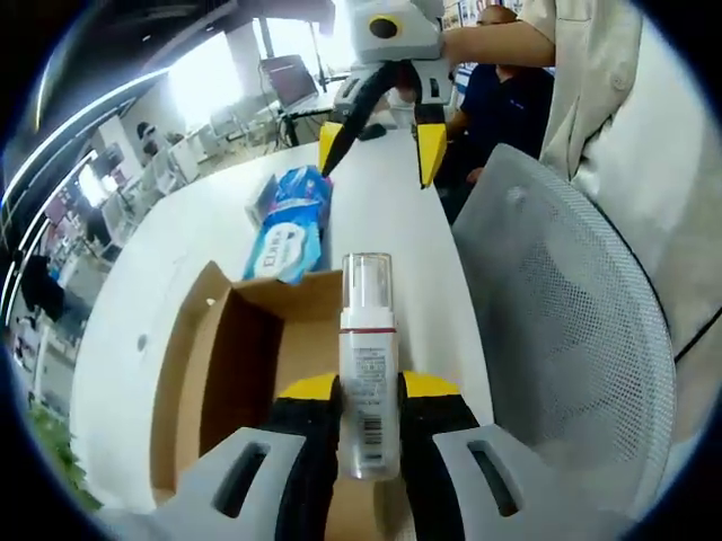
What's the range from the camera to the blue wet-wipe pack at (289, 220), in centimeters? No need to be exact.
38 cm

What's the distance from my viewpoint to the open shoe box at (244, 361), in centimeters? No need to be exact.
22 cm

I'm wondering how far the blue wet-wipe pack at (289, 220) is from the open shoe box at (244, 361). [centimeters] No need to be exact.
24 cm

